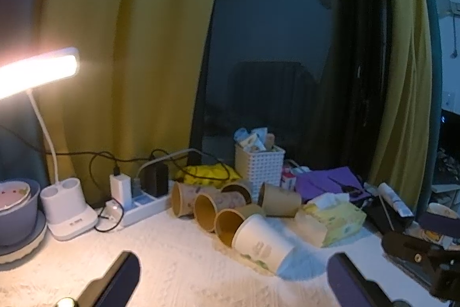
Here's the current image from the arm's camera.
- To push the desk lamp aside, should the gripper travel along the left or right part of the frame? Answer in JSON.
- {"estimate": "left"}
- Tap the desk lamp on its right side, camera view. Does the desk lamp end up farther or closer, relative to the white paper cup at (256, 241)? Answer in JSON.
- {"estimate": "farther"}
